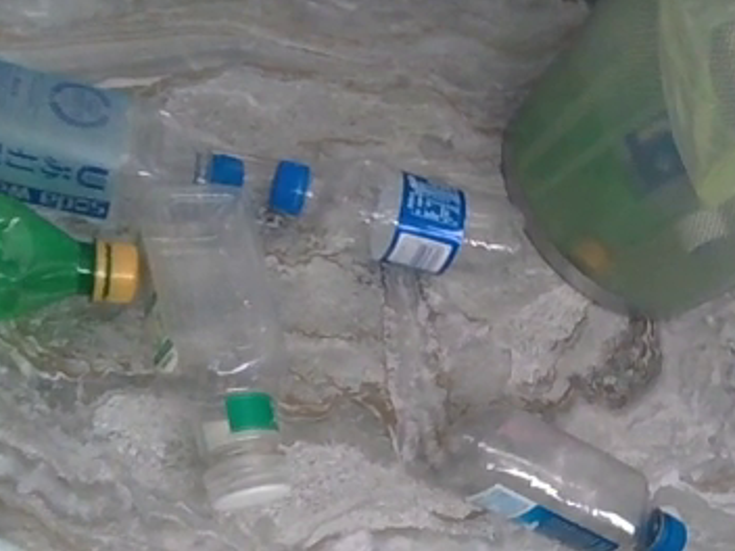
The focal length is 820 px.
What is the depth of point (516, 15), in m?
0.699
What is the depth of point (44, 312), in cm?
41.1
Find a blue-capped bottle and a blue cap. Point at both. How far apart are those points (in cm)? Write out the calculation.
Blue-capped bottle: at (525, 470), depth ≈ 45.9 cm
Blue cap: at (291, 180), depth ≈ 47.4 cm
Difference in the image plane ≈ 21.4 cm
Depth difference = 47.4 − 45.9 = 1.5 cm
Total distance = √(difference in the image plane² + depth difference²) = √(21.4² + 1.5²) = 21.5 cm
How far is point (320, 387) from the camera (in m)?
0.474
